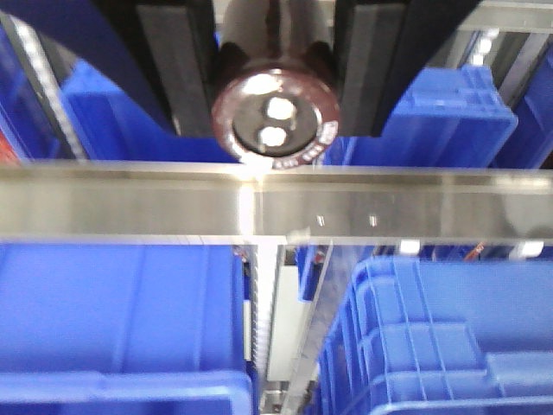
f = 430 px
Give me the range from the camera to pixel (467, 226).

498 millimeters

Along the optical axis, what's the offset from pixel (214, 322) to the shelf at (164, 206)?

82 millimeters

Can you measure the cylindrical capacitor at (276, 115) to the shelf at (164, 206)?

395 millimeters

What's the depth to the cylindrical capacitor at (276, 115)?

98 millimeters

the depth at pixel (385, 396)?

402 millimeters

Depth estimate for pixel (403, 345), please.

426 millimeters

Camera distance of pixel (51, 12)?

72 millimeters

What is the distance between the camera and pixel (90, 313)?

390 millimeters

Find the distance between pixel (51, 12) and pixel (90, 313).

363 millimeters

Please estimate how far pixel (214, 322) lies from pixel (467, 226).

307 millimeters

